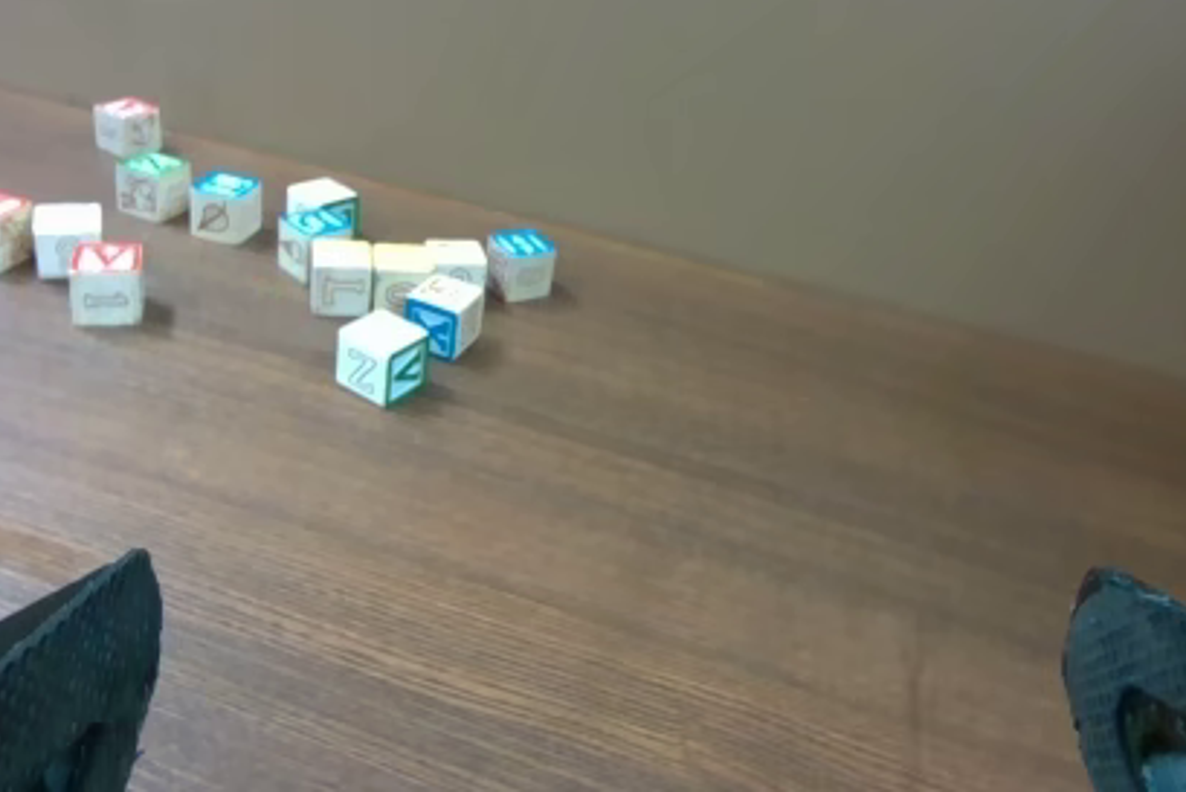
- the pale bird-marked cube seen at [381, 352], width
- Roughly 0.041 m.
